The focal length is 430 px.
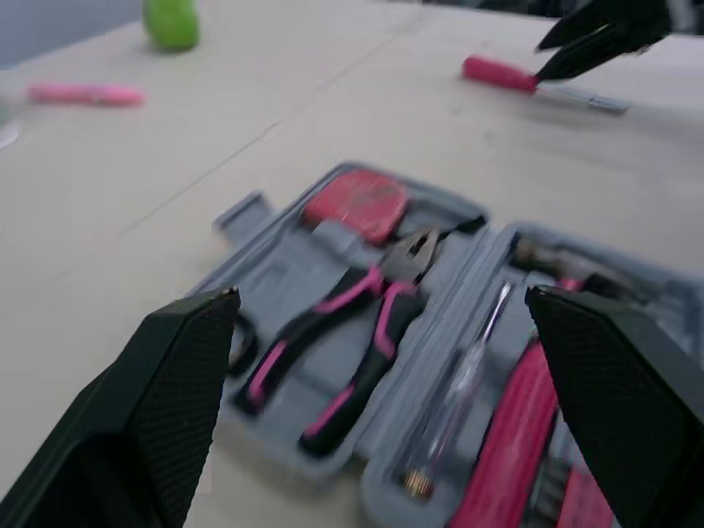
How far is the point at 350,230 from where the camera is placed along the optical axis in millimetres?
276

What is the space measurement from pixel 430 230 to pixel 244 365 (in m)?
0.14

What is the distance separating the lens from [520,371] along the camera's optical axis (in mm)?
202

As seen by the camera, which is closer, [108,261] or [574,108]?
[108,261]

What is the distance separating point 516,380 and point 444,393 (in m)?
0.03

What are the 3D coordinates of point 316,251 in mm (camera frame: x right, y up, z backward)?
(-21, 8, -274)

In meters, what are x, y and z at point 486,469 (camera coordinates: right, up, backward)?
(0.055, -0.081, -0.171)

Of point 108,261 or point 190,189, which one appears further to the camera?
point 190,189

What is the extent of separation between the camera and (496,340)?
218 mm

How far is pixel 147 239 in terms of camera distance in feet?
1.02

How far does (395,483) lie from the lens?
17.1cm

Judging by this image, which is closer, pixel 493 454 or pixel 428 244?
pixel 493 454

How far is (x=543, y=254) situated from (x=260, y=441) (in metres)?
0.19

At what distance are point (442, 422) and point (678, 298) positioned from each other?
0.516 feet

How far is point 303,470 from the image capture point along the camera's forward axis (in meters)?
0.17

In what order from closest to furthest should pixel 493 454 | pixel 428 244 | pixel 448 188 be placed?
pixel 493 454, pixel 428 244, pixel 448 188

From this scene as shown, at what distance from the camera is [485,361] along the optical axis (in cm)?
21.0

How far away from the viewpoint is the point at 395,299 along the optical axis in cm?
23.0

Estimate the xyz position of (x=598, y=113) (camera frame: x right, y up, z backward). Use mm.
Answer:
(242, 146, -414)

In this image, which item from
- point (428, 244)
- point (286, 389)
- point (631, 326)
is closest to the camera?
point (631, 326)

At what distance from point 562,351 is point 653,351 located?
21 millimetres

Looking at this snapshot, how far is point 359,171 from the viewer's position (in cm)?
31.0

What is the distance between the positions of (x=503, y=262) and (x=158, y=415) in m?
0.23
